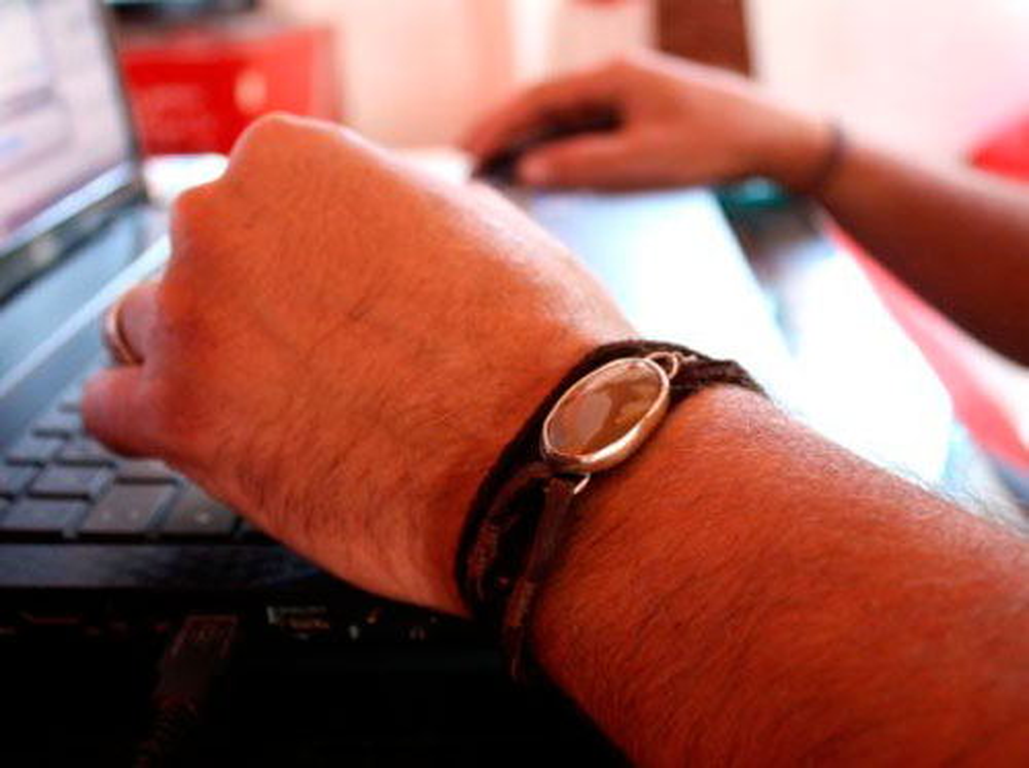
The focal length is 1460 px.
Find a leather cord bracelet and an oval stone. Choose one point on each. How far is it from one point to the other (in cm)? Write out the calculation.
Leather cord bracelet: pixel (562, 472), depth ≈ 24.7 cm
Oval stone: pixel (604, 408), depth ≈ 25.4 cm
Offset across the image ≈ 1.3 cm
Depth offset = 25.4 - 24.7 = 0.7 cm
Distance = sqrt(offset across the image^2 + depth offset^2) = sqrt(1.3^2 + 0.7^2) = 1.5 cm
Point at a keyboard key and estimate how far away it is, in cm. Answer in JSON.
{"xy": [128, 509], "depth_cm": 29.7}
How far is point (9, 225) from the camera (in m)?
0.40
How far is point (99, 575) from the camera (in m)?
0.28
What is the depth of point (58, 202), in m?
0.43
